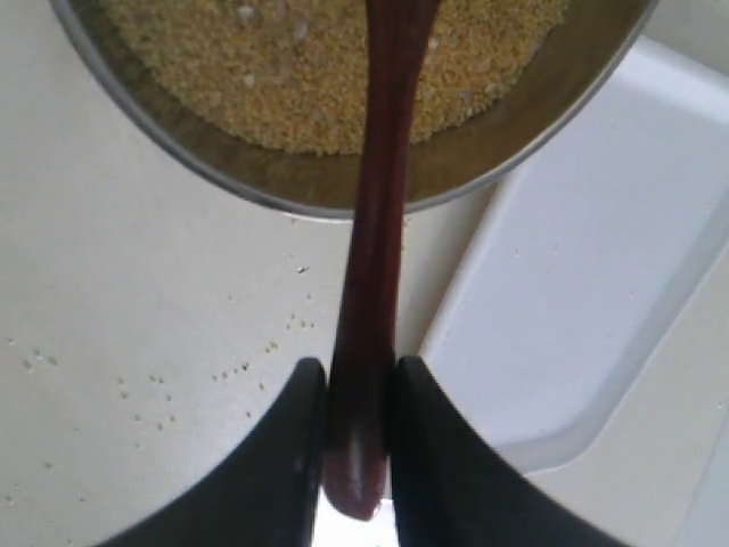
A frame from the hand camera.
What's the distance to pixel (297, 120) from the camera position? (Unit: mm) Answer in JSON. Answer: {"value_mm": 136}
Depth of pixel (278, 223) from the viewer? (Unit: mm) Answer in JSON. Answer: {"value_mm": 200}
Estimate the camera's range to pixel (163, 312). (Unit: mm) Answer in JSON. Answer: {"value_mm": 198}
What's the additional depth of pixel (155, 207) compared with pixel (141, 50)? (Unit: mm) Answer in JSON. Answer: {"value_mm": 66}
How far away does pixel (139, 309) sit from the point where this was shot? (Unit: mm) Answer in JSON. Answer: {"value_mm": 193}
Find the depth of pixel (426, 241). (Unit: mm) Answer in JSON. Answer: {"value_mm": 237}
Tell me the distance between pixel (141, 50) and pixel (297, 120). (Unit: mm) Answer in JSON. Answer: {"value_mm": 38}
